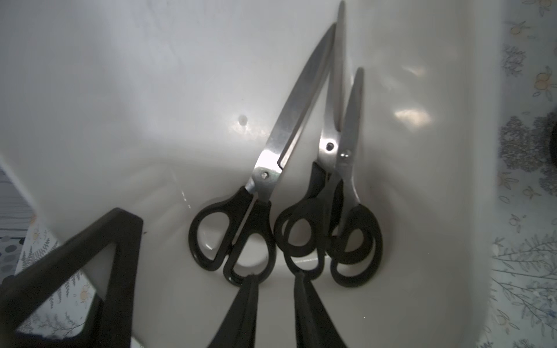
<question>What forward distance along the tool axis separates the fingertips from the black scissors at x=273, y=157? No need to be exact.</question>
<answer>~6 cm</answer>
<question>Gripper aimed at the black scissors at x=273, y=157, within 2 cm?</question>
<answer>no</answer>
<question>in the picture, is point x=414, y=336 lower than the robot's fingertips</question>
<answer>yes</answer>
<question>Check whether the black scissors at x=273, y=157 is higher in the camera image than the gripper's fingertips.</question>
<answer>yes</answer>
